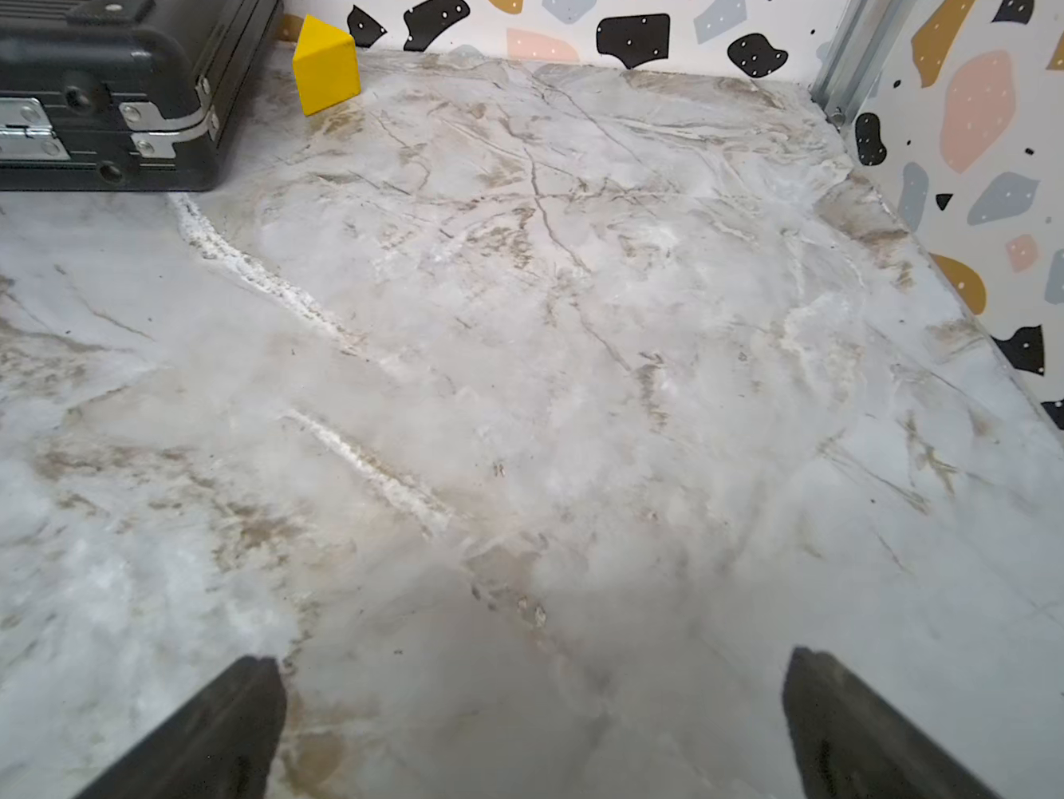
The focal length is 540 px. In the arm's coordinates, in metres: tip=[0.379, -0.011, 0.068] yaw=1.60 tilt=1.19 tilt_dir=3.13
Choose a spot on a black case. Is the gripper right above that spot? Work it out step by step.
Black case: at (18, 44)
Spot straight below the gripper: (519, 743)
Offset right in the image ~ -0.197 m
Offset up in the image ~ 0.192 m
Image right, in the arm's axes = (cos(yaw), sin(yaw)) = (cos(1.60), sin(1.60)) = (-0.029, 1.000)
Image up, in the arm's axes = (-sin(yaw), cos(yaw)) = (-1.000, -0.029)
Move = offset right * image right + offset up * image up = -0.197 * (-0.029, 1.000) + 0.192 * (-1.000, -0.029) = (-0.186, -0.203) m
New position = tip + move = (0.379, -0.011) + (-0.186, -0.203) = (0.193, -0.214) m
Length of the move = sqrt((-0.186)**2 + (-0.203)**2) = 0.275 m
Lined up (within 0.02 m)? 0.275 >= 0.02, so no
